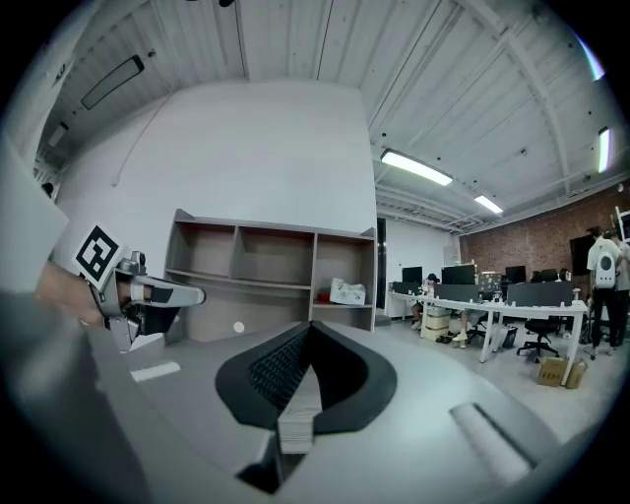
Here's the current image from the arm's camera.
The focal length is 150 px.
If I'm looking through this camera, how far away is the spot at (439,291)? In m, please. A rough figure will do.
I'd estimate 2.01m.
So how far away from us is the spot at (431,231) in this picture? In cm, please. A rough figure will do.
About 389cm from the camera.
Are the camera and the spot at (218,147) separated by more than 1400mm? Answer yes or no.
no
